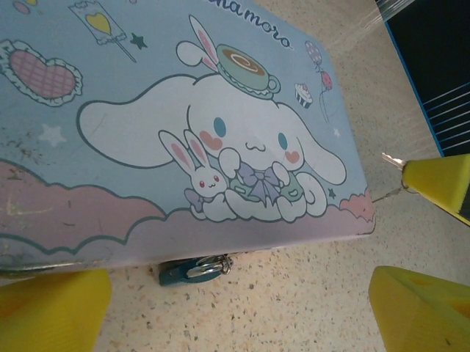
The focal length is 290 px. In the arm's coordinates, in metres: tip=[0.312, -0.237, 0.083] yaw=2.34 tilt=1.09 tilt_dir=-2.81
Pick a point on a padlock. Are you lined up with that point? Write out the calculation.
Padlock: at (192, 268)
Going straight down, the gripper lands at: (150, 292)
Error right in the image ~ 0.011 m
Error up in the image ~ 0.010 m
Image right, in the arm's axes = (cos(yaw), sin(yaw)) = (cos(2.34), sin(2.34)) = (-0.696, 0.718)
Image up, in the arm's axes = (-sin(yaw), cos(yaw)) = (-0.718, -0.696)
Move = error right * image right + error up * image up = 0.011 * (-0.696, 0.718) + 0.010 * (-0.718, -0.696) = (-0.015, 0.001) m
New position = tip + move = (0.312, -0.237) + (-0.015, 0.001) = (0.297, -0.236) m
Length of the move = sqrt((-0.015)**2 + 0.001**2) = 0.015 m
Lined up (within 0.02 m)? 0.015 < 0.02, so yes
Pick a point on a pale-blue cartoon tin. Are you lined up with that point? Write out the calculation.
Pale-blue cartoon tin: at (184, 118)
Going straight down, the gripper lands at: (150, 292)
Error right in the image ~ -0.026 m (measured in the arm's xy plane; from this camera angle, the point appears right of the landing spot)
Error up in the image ~ 0.050 m
Image right, in the arm's axes = (cos(yaw), sin(yaw)) = (cos(2.34), sin(2.34)) = (-0.696, 0.718)
Image up, in the arm's axes = (-sin(yaw), cos(yaw)) = (-0.718, -0.696)
Move = error right * image right + error up * image up = -0.026 * (-0.696, 0.718) + 0.050 * (-0.718, -0.696) = (-0.018, -0.053) m
New position = tip + move = (0.312, -0.237) + (-0.018, -0.053) = (0.294, -0.290) m
Length of the move = sqrt((-0.018)**2 + (-0.053)**2) = 0.056 m
Lined up (within 0.02 m)? 0.056 >= 0.02, so no
